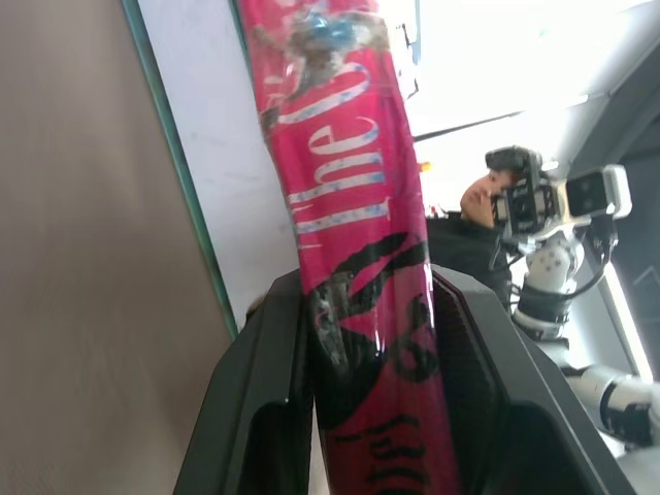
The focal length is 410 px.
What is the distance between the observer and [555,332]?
1.465ft

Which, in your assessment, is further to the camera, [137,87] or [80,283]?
[137,87]

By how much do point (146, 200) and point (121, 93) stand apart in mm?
31

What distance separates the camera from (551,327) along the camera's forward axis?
444mm

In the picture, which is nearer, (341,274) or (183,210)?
(341,274)

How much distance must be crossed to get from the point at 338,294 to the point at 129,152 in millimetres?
77

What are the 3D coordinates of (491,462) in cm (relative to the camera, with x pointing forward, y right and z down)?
(5.9, 2.4, 3.2)

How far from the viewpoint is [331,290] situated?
0.228 feet

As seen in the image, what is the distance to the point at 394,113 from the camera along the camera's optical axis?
0.073 metres

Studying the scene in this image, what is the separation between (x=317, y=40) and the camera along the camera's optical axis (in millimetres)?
74

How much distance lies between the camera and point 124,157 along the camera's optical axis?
0.351 ft

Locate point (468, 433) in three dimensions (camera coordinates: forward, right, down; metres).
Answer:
(0.062, 0.021, 0.028)

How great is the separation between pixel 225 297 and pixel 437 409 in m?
0.086

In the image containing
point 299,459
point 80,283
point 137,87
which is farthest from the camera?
point 137,87

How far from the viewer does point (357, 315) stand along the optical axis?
6.8cm

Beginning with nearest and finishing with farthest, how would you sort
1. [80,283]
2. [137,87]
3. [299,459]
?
[299,459], [80,283], [137,87]

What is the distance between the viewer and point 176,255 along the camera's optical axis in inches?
4.63

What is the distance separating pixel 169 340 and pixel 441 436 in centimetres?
7.3

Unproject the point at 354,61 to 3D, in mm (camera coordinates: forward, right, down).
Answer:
(73, 4, -34)

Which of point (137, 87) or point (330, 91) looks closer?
point (330, 91)

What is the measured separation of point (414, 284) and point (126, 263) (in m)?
0.071

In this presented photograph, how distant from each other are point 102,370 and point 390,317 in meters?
0.063

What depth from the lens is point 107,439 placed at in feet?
0.271
